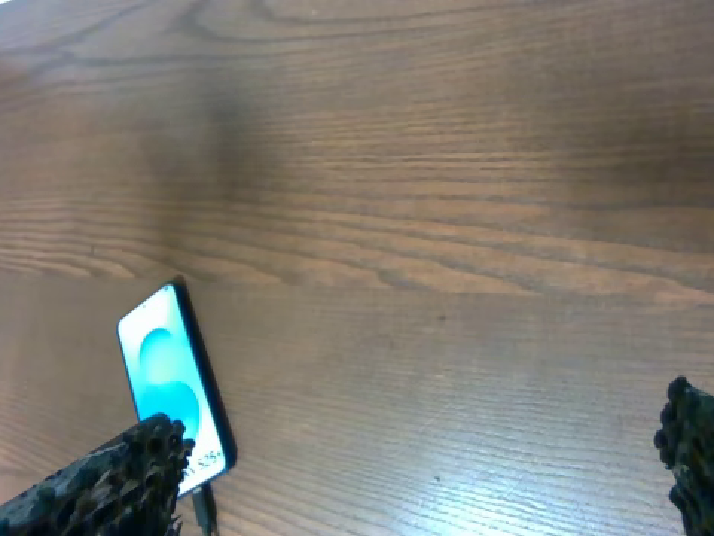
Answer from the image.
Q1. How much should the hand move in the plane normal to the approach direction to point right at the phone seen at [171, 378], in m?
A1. You'd move 0.180 m left and 0.163 m down.

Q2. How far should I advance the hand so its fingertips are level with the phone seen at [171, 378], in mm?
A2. Around 228 mm forward.

